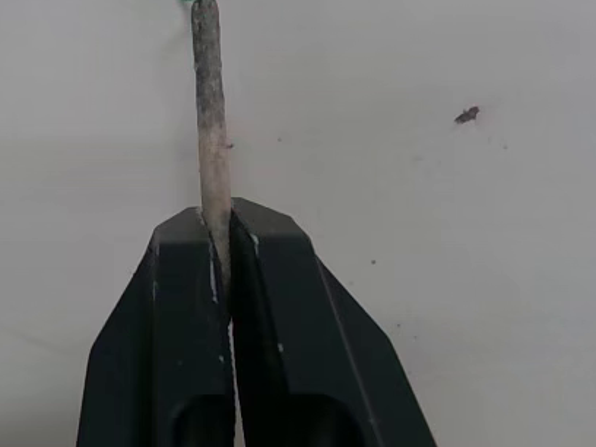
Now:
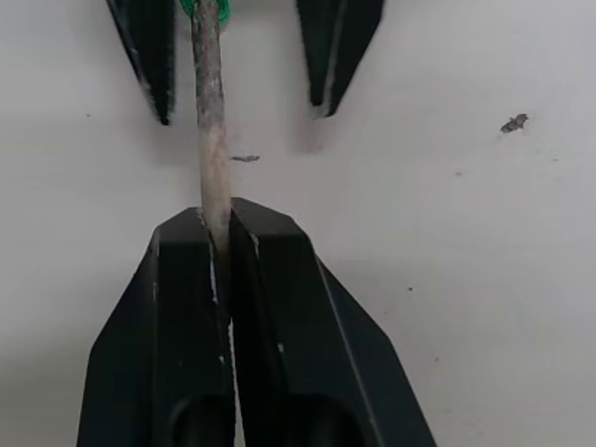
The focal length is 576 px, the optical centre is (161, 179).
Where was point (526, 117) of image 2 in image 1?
[478, 109]
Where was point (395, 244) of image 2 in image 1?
[359, 222]
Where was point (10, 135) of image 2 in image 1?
[9, 126]
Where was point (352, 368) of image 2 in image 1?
on the gripper
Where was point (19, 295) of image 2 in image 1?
[14, 268]
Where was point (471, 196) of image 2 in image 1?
[429, 180]
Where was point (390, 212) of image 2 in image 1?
[354, 194]
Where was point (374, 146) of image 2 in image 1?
[339, 136]
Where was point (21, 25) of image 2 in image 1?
[19, 32]
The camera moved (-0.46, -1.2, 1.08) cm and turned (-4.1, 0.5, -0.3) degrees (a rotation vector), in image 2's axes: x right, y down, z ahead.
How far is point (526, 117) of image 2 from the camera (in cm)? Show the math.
In image 1: (478, 109)
Lens distortion: small
With the camera's turn undone = (478, 109) rotated by (4.1, -0.5, 0.3) degrees = (475, 69)
Parallax in x = 475 - 526 = -51 px
Pixels from centre = 475 - 161 = 314 px
Depth = (focal length * move right - pixels from centre * move ahead) / parallax = (576 * (-0.46) - 314 * 1.08) / (-51) = (-264.96 - 339.12) / (-51) = -604.08 / (-51) = 11.8 cm
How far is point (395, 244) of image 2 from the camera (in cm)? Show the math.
In image 1: (359, 222)
Lens distortion: small
With the camera's turn undone = (359, 222) rotated by (4.1, -0.5, 0.3) degrees = (353, 182)
Parallax in y = 182 - 244 = -62 px
Pixels from centre = 182 - 179 = 3 px
Depth = (focal length * move down - pixels from centre * move ahead) / parallax = (576 * (-1.2) - 3 * 1.08) / (-62) = (-691.2 - 3.24) / (-62) = -694.44 / (-62) = 11.2 cm
